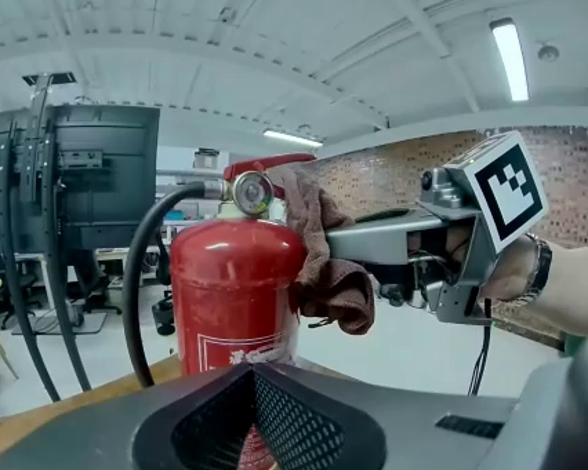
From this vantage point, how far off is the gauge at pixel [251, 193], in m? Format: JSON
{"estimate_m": 0.16}
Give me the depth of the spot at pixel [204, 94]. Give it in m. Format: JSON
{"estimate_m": 2.54}
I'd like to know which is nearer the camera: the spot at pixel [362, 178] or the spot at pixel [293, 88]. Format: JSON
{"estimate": "spot at pixel [293, 88]"}
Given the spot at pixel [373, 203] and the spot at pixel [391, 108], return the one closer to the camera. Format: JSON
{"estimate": "spot at pixel [391, 108]"}
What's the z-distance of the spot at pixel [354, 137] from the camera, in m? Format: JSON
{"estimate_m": 4.13}
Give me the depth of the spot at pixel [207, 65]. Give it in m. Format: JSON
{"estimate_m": 1.94}
